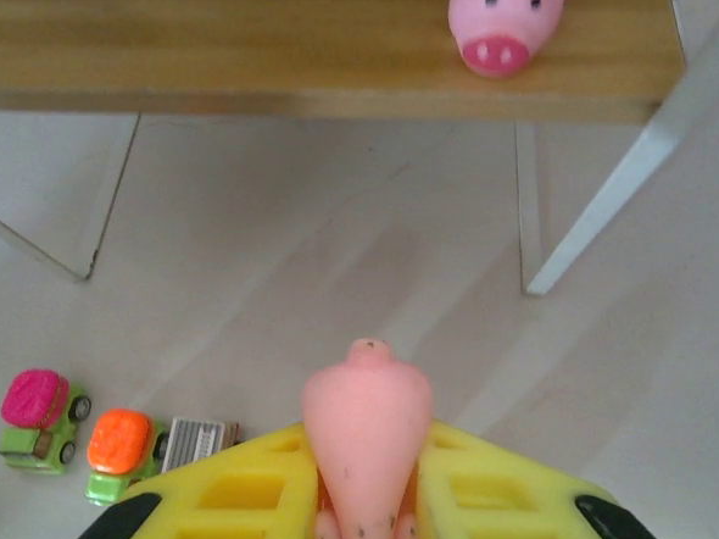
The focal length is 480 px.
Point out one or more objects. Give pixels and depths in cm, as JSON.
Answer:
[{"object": "white shelf leg", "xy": [607, 199], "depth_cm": 18.4}]

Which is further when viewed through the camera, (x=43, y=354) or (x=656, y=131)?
(x=43, y=354)

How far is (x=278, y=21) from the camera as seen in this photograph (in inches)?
6.07

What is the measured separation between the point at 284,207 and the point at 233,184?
0.041 m

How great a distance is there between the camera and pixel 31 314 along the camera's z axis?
29.7cm

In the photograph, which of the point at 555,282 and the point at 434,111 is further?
the point at 555,282

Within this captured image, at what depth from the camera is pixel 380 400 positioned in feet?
0.262

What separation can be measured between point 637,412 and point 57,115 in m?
0.433

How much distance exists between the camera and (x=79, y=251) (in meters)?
0.308

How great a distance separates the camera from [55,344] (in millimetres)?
288

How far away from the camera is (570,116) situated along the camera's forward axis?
0.473ft

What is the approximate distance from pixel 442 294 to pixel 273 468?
0.736 ft

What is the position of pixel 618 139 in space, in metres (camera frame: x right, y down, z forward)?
(0.174, -0.087, 0.320)

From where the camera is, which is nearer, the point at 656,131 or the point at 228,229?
the point at 656,131

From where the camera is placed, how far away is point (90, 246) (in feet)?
1.015

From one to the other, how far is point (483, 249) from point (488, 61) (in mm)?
171

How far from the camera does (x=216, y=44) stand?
6.00 inches

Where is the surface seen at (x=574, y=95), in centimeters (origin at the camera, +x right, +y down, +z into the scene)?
(6.3, -5.1, 13.9)
